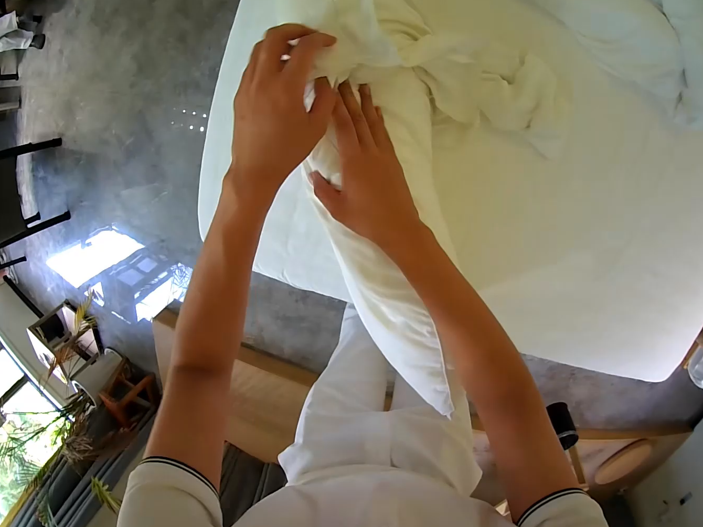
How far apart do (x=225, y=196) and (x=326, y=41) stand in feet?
0.607

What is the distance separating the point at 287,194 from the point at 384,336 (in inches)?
15.32

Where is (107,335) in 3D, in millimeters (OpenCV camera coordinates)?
(-1976, 632, 2012)

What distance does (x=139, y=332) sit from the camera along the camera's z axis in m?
2.302

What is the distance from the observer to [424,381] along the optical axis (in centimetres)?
44.0

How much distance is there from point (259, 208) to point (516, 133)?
1.621ft

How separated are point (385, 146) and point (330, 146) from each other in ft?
0.217

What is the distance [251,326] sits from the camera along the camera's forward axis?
1.718 metres

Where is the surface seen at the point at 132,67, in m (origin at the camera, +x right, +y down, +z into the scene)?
(-1.130, -0.978, 1.125)

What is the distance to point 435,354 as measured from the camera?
1.360 feet

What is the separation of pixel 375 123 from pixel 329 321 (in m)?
1.266

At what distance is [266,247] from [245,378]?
131.7 cm

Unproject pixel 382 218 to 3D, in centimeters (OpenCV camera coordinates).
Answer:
(3.4, -4.8, 34.3)

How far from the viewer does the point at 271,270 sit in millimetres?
790

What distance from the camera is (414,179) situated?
1.408 ft

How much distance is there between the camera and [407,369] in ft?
1.497

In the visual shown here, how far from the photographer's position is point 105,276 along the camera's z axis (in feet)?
6.399

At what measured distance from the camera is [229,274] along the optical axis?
31.8 cm
